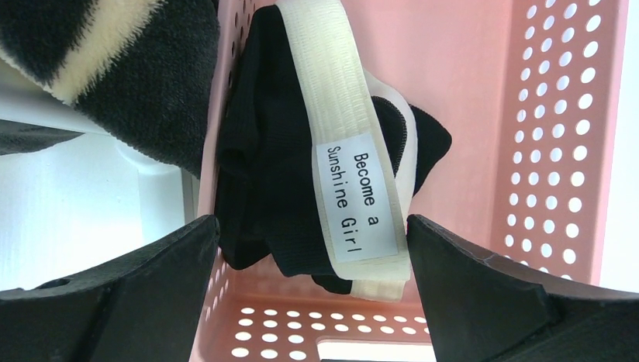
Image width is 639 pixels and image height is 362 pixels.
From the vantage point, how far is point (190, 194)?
0.741 ft

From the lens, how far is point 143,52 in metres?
0.11

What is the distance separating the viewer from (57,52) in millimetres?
97

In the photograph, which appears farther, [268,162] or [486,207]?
[486,207]

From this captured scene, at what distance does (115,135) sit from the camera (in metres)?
0.13

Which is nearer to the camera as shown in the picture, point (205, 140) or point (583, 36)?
point (205, 140)

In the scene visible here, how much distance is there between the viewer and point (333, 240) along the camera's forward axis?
146mm

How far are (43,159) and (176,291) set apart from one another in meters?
0.20

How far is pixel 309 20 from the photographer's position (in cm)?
18.0

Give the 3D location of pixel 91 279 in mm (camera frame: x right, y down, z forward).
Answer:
(-53, 23, 76)

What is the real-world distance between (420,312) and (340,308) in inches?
2.44

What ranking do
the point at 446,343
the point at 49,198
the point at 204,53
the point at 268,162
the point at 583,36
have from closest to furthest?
the point at 446,343
the point at 204,53
the point at 268,162
the point at 583,36
the point at 49,198

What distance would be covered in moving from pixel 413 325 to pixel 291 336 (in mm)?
86

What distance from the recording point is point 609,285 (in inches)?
10.72

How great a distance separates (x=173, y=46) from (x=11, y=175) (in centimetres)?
19.7

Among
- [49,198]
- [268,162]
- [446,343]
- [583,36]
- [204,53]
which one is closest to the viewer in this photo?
[446,343]

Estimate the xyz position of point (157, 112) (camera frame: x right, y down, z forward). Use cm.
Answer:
(-6.2, -2.6, 12.7)

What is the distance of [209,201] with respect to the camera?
0.500 ft

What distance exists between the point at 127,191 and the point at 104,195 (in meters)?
0.02

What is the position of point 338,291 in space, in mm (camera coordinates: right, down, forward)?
(13, 76, 228)

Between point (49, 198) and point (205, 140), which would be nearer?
point (205, 140)

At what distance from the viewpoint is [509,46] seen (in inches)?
10.19

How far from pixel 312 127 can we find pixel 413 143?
0.08 m
